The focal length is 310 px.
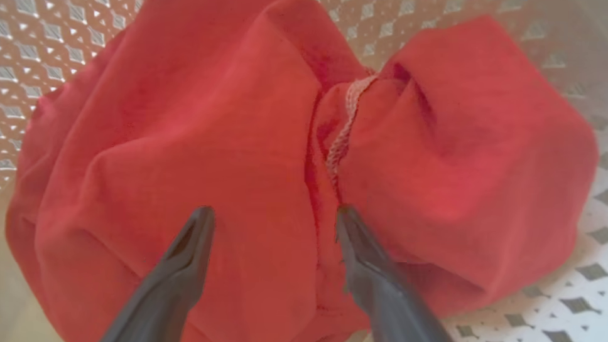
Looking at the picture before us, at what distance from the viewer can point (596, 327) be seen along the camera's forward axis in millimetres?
94

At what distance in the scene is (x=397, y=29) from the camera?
0.130m

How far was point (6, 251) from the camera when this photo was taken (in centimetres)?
14.4

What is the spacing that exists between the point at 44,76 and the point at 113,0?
0.143 ft

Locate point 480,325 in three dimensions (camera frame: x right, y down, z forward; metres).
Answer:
(0.068, 0.060, 0.120)

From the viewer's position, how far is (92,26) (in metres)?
0.123

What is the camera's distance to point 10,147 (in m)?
0.130

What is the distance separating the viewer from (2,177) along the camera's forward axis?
135mm

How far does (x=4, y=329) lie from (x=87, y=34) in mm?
156

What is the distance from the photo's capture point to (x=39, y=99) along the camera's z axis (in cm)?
12.6

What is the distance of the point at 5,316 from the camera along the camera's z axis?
0.142m

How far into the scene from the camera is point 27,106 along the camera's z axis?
0.125 meters

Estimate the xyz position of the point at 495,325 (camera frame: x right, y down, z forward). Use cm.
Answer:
(7.2, 5.9, 11.7)

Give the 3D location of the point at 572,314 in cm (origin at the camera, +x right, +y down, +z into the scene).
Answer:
(8.8, 4.7, 10.1)
